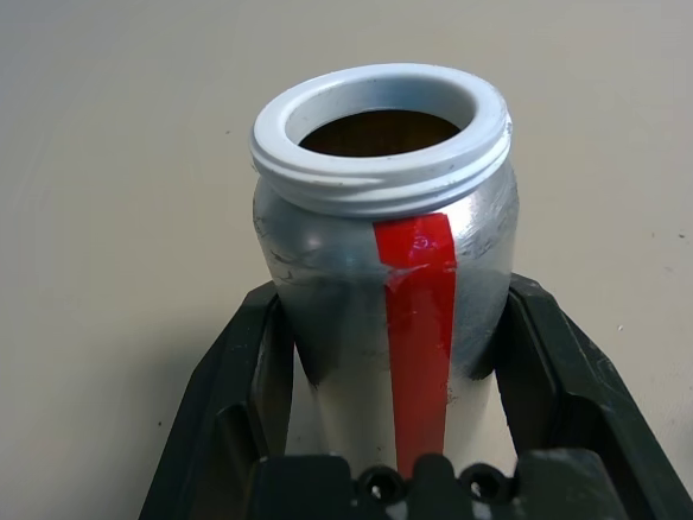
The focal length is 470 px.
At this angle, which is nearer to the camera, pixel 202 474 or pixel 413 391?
pixel 202 474

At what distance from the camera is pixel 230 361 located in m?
0.086

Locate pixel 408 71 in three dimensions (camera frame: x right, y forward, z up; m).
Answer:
(0.012, 0.091, 0.037)

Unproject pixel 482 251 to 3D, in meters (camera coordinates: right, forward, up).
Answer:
(0.023, 0.080, 0.002)

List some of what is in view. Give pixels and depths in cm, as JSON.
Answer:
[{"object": "bottle", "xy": [388, 255], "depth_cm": 7.5}]

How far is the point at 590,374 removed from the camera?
7.8cm

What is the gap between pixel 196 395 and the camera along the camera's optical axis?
0.264ft

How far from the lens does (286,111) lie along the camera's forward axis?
89 mm

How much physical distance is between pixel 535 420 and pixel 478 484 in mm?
28

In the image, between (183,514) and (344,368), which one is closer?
(183,514)

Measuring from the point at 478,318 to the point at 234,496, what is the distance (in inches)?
2.13

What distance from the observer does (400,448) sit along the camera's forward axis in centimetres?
10.5

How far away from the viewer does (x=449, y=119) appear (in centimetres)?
9.0

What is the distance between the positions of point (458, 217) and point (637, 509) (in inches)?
1.92

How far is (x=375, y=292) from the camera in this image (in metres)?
0.078

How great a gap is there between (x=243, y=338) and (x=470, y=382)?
0.050 m

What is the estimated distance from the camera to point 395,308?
0.080 metres
